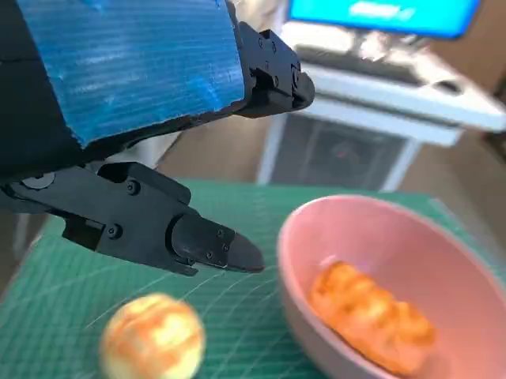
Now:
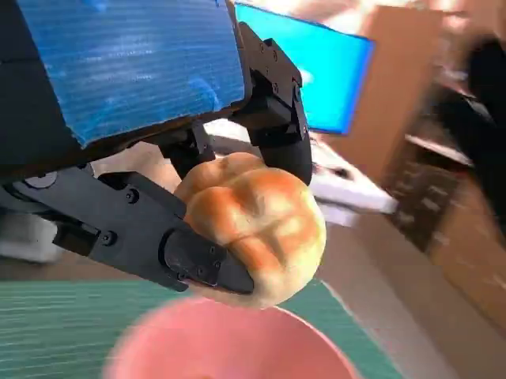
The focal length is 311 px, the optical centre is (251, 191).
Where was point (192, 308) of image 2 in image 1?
[327, 205]
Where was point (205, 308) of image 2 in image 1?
[338, 206]
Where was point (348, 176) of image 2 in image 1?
[459, 90]
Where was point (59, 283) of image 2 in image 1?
[194, 181]
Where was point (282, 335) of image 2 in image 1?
[408, 236]
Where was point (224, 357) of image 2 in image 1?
[350, 249]
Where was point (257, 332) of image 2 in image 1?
[383, 231]
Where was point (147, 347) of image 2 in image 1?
[296, 231]
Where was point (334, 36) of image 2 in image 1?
out of view
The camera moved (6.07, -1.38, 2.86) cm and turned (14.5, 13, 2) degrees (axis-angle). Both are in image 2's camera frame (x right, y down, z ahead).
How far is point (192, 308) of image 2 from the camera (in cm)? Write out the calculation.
Same point in image 1: (327, 205)
Lens distortion: small
Without the rotation = (327, 205) rotated by (-14.5, -13, -2) degrees = (258, 284)
Shift in x = 258 − 192 = 66 px
Pixels from centre = 258 − 251 = 7 px
Depth = (focal length × move right − pixels from centre × move ahead) / shift = (311 × 6.07 − 7 × 2.86) / 66 = (1887.77 − 20.02) / 66 = 1867.75 / 66 = 28.3 cm
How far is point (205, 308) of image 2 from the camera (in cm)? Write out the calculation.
Same point in image 1: (338, 206)
Lens distortion: small
Without the rotation = (338, 206) rotated by (-14.5, -13, -2) degrees = (269, 284)
Shift in x = 269 − 205 = 64 px
Pixels from centre = 269 − 251 = 18 px
Depth = (focal length × move right − pixels from centre × move ahead) / shift = (311 × 6.07 − 18 × 2.86) / 64 = (1887.77 − 51.48) / 64 = 1836.29 / 64 = 28.7 cm
